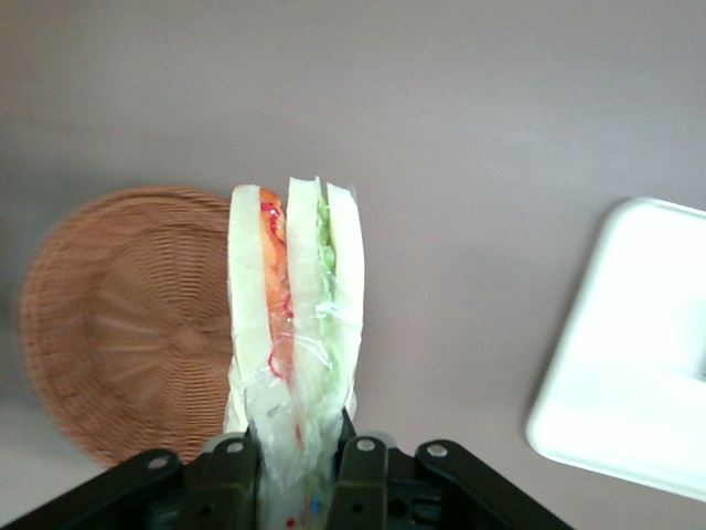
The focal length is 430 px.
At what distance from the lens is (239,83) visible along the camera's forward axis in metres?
0.375

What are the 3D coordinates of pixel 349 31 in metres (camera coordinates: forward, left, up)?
(0.360, 0.006, 0.202)

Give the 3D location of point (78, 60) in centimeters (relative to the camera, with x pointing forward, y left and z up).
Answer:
(38.1, 24.8, 18.9)

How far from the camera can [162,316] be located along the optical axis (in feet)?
1.366

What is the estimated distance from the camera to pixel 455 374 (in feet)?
1.390

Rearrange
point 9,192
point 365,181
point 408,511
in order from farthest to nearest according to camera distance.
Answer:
point 9,192 → point 365,181 → point 408,511

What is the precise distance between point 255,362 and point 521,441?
39.6 centimetres

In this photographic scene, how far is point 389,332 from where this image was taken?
418 millimetres

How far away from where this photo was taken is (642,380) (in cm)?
40.8

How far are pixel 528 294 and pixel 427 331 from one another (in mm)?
101

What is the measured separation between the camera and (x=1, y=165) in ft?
1.337

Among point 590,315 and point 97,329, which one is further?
point 97,329

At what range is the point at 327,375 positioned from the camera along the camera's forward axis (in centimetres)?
12.5

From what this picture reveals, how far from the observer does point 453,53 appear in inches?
14.10

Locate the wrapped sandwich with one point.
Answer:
(292, 320)

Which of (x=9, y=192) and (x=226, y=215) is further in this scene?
(x=9, y=192)

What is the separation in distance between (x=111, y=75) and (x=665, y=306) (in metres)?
0.545

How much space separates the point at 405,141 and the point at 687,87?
23.4 centimetres
